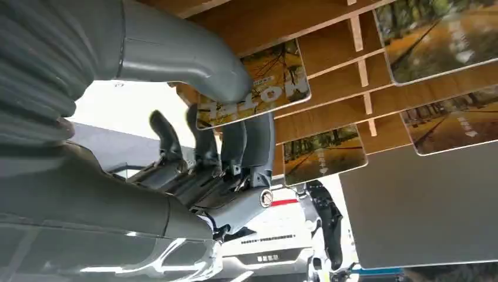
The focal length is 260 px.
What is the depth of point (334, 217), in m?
2.025
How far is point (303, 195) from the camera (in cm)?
201.0
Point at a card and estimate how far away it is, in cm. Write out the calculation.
Pixel: (322, 155)
Opposite edges: (284, 165), (361, 144)
Span in the image = sqrt((361 - 284)^2 + (165 - 144)^2) = 80 px
True span ≈ 5.4 cm
Depth = focal length * true span / span in the image = 260 * 5.4 / 80 = 17.6 cm
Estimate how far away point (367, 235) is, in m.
0.273
